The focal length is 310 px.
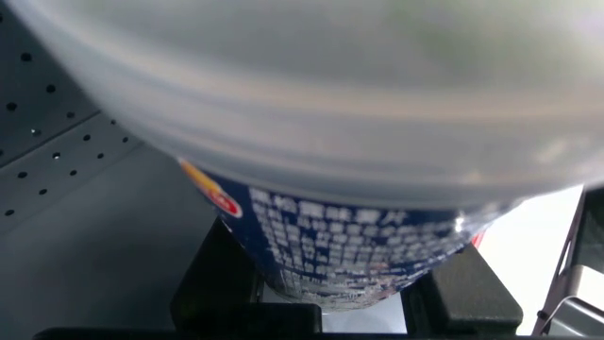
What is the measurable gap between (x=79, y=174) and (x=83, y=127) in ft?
0.142

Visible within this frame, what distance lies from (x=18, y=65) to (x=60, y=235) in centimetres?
12.8

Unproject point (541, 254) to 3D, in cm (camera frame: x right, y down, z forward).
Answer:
(35.9, 12.0, 45.6)

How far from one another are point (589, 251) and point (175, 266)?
1.713 feet

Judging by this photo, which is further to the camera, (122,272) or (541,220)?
(541,220)

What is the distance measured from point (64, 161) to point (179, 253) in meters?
0.120

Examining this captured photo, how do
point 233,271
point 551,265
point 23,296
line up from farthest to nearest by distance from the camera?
point 551,265
point 23,296
point 233,271

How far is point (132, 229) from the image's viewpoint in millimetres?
256

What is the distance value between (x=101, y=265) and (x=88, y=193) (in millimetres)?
69

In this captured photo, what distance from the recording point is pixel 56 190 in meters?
0.253

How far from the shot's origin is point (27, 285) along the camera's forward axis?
219 millimetres

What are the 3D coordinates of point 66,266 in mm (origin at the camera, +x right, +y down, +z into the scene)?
(-179, 71, 232)

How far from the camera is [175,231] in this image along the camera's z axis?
0.848 ft

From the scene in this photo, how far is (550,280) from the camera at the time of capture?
43.1cm

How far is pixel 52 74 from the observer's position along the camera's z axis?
21.2 centimetres

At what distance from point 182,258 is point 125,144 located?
0.408ft

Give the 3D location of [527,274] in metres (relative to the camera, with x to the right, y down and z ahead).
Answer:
(0.325, 0.144, 0.439)

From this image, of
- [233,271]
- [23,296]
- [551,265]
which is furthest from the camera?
[551,265]

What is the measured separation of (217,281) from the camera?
0.247 feet

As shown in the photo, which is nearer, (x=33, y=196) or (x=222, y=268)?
(x=222, y=268)

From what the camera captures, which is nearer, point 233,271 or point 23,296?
point 233,271

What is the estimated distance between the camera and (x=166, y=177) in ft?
0.937

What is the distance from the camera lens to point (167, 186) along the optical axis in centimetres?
28.0
